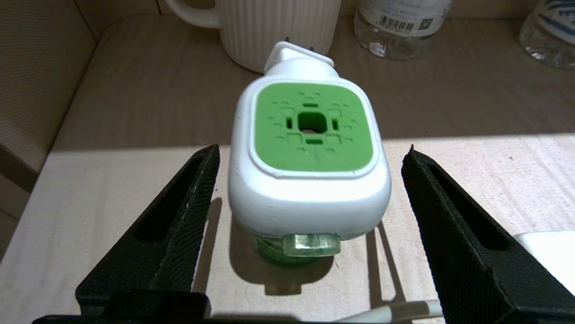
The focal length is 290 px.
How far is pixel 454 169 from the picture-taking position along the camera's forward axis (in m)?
0.20

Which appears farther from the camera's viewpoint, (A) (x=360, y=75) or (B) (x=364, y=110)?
(A) (x=360, y=75)

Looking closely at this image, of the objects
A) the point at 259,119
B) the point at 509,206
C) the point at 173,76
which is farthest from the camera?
the point at 173,76

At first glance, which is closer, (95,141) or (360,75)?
(95,141)

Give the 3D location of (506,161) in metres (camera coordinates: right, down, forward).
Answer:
(0.153, -0.003, 0.205)

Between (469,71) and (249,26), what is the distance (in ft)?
0.65

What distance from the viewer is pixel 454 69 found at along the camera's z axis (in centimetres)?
26.4

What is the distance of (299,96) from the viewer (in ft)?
0.34

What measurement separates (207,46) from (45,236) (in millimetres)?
182

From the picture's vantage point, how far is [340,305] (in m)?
0.14

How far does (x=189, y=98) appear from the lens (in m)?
0.22

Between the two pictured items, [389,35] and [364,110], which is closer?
[364,110]

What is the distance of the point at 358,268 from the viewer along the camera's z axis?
0.505 ft

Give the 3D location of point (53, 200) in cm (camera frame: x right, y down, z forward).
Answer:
(-13.1, 1.9, 16.2)

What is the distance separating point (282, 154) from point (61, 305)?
0.423ft

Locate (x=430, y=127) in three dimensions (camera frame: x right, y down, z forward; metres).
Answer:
(0.106, -0.029, 0.219)

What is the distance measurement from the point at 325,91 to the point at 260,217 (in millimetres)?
51

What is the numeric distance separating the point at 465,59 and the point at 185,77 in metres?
0.25

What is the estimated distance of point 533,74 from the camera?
0.876ft

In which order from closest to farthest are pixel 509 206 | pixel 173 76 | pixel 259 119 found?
pixel 259 119 → pixel 509 206 → pixel 173 76

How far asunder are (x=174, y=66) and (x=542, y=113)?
30.2cm

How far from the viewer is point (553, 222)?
17.8 centimetres

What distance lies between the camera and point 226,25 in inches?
8.59
